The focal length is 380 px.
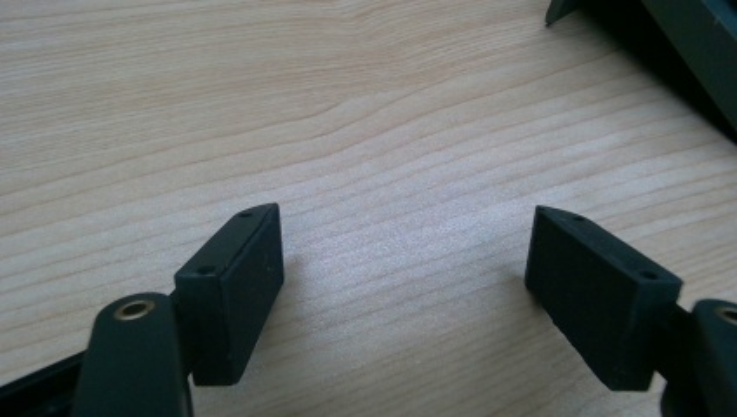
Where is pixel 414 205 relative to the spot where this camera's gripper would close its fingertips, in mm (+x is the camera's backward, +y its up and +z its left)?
(-7, 8, -5)

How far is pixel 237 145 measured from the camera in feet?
0.429

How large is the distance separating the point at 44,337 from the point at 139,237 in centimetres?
3.4

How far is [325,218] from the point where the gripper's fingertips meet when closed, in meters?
0.024

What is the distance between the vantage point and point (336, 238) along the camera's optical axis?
11.4 cm

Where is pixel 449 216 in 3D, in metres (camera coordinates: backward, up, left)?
(-0.119, -0.002, -0.025)

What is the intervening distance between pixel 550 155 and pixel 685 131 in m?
0.054

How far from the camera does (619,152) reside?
0.432 ft

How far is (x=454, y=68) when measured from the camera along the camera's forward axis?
0.150 metres

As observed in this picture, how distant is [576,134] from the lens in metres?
0.135

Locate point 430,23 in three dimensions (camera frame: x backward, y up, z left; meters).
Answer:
(-0.163, 0.081, -0.027)

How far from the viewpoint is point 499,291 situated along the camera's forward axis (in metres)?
0.107

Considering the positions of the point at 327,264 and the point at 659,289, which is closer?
the point at 659,289

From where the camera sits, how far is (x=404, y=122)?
0.137m

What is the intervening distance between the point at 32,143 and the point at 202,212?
0.070m

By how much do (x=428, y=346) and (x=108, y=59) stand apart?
0.162 m

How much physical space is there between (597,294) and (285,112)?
113mm

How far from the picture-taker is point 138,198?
0.120 m

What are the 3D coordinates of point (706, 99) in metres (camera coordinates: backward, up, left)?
(-0.144, 0.042, -0.130)

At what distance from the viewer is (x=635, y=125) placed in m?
0.138

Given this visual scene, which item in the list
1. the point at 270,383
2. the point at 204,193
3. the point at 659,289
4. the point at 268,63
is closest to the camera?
the point at 659,289

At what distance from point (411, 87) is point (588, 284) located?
0.329ft

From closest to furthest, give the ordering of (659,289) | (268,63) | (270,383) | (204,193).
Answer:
(659,289), (270,383), (204,193), (268,63)

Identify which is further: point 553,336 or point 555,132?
point 555,132

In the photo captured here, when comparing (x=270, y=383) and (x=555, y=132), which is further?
(x=555, y=132)

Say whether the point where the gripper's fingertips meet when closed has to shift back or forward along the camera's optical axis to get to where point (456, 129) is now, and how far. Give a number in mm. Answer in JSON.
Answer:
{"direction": "forward", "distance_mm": 22}

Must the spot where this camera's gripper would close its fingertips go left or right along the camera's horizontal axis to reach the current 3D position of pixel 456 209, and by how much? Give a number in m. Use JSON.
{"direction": "right", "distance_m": 0.018}
